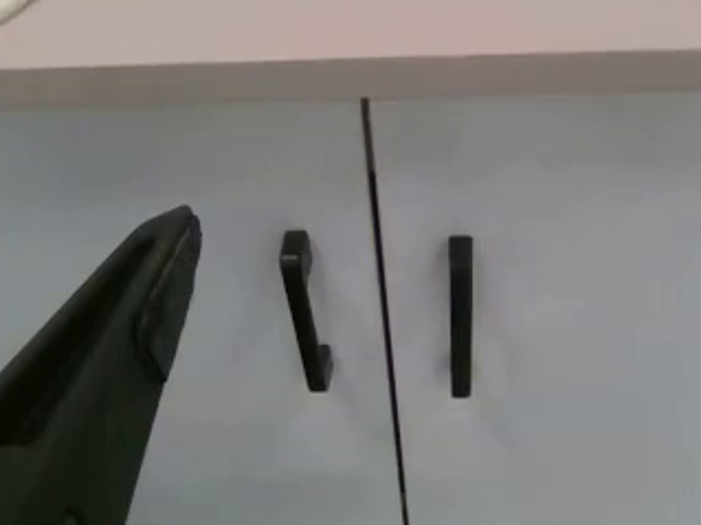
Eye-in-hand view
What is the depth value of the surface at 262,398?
Around 44.9 cm.
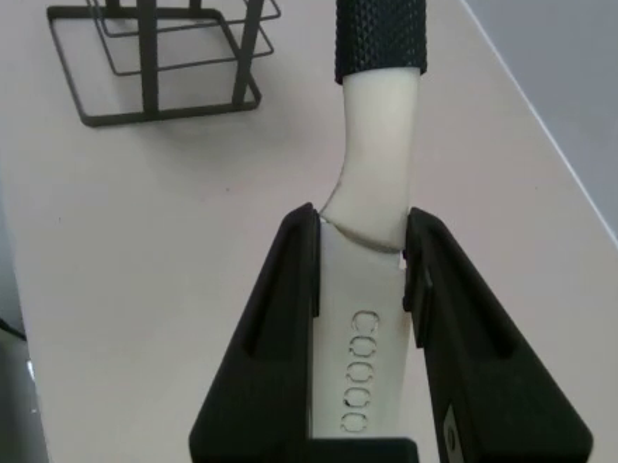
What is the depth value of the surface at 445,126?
Around 43.9 cm.
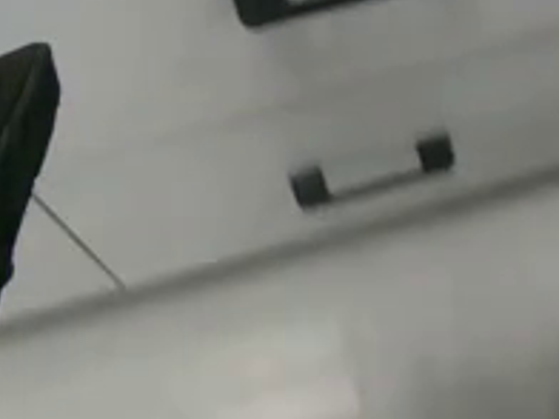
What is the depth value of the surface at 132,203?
Around 53.7 cm.
